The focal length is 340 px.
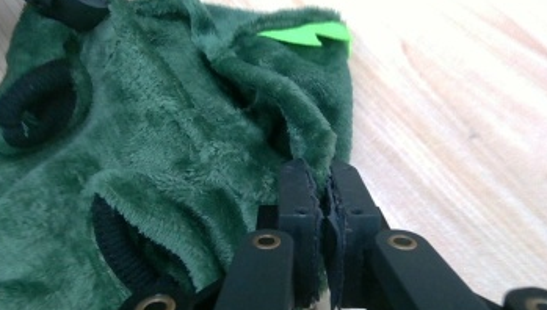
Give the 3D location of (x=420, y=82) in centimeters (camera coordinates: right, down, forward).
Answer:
(7.3, -3.6, 16.7)

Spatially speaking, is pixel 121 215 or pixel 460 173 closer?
pixel 121 215

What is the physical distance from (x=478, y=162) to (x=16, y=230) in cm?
18.6

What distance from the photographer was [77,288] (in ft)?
0.362

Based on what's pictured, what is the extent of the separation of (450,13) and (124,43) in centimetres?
16.3

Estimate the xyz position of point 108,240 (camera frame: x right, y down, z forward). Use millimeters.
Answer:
(-46, 24, 95)

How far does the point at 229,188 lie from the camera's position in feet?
0.343

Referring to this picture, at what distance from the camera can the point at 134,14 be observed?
15.1 centimetres

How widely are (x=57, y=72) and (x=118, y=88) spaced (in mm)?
28

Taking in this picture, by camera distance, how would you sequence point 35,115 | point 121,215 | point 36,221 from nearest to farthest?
point 121,215 < point 36,221 < point 35,115

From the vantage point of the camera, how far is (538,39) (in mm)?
172

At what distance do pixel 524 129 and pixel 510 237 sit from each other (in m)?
0.053

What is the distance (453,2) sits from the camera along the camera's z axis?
0.603 ft

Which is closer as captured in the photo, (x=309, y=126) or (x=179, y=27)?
(x=309, y=126)

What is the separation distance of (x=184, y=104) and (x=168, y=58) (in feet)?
0.113

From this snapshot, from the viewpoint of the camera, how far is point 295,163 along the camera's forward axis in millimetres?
103

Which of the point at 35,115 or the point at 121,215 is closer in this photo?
the point at 121,215

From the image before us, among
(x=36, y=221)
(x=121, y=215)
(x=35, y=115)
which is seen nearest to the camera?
(x=121, y=215)

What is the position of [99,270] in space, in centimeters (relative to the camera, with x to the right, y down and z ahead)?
(-5.5, 3.7, 10.9)

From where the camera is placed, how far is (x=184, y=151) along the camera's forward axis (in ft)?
0.376

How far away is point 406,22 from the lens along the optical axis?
18.1 centimetres

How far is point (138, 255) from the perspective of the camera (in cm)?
9.6

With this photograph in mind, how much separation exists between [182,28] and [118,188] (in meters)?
0.090
